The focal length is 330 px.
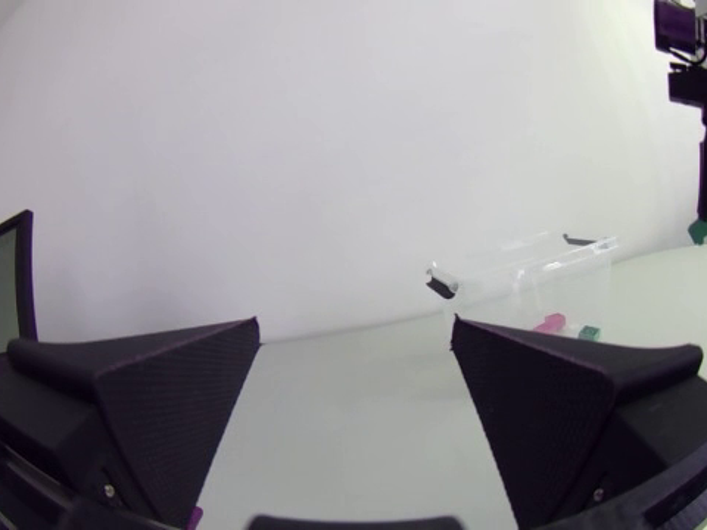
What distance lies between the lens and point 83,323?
88.3 cm

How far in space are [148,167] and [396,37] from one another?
0.764 meters

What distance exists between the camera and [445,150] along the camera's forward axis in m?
0.756

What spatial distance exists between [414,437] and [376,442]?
4.9 cm

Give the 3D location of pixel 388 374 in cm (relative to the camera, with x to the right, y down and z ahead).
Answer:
(6.0, 19.3, 56.2)

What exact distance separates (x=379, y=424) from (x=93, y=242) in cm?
99.5

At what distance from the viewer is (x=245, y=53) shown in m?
0.719

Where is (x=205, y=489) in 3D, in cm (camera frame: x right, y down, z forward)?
(-18.2, 28.3, 31.6)

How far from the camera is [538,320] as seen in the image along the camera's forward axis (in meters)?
0.404

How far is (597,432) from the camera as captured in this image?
0.042m

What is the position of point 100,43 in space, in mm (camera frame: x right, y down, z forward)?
(-871, -732, 697)

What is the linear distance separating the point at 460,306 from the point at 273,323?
0.567 m

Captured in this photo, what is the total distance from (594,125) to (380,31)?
659 millimetres

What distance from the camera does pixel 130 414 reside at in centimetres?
4.7

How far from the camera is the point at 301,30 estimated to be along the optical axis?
2.309 feet

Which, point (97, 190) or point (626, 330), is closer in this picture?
point (626, 330)

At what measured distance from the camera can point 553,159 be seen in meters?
0.742

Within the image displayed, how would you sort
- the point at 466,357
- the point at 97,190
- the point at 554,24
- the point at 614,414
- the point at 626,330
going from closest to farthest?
the point at 614,414, the point at 466,357, the point at 626,330, the point at 554,24, the point at 97,190

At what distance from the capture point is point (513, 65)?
2.296ft

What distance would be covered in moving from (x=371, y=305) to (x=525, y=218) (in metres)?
0.454

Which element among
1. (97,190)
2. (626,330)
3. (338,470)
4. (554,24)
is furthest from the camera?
(97,190)

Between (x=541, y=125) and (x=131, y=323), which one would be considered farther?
(x=131, y=323)

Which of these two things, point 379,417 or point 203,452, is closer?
point 203,452
